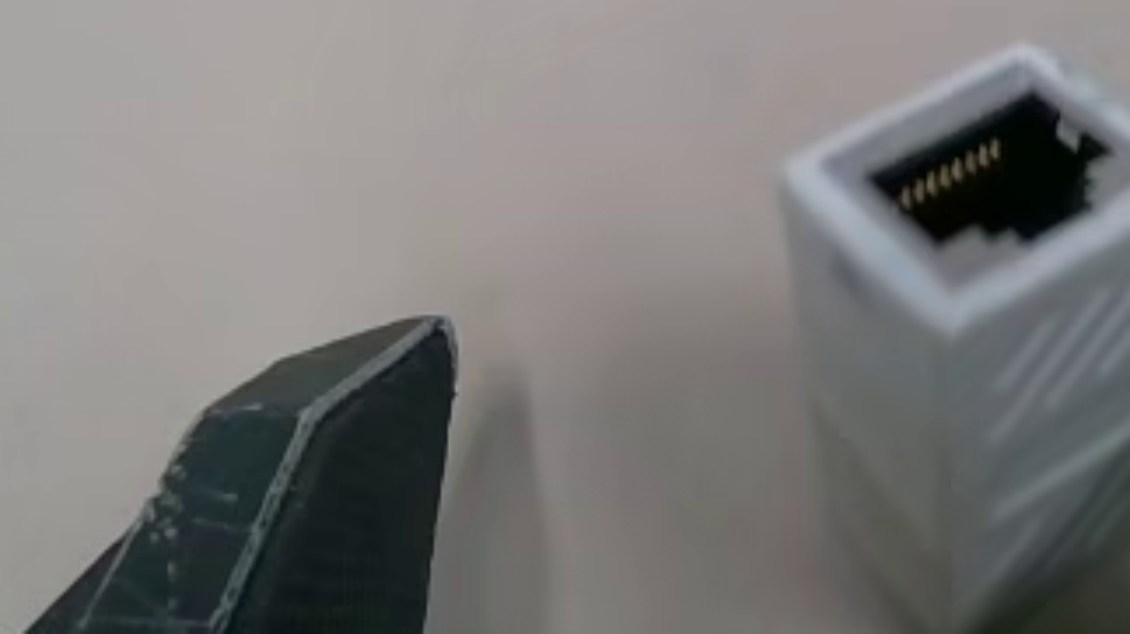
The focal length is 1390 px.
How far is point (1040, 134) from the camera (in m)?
0.086
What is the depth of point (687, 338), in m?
0.116
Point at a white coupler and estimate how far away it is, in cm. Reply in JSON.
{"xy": [991, 334], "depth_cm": 7.7}
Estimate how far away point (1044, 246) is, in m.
0.078
